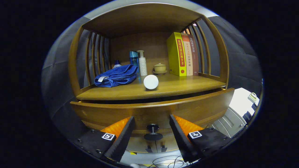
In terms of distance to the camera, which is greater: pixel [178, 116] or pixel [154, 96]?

Pixel [154, 96] is the farther one.

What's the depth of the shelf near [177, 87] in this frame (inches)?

8.5 in.

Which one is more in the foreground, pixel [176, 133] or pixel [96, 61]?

Closer: pixel [176, 133]

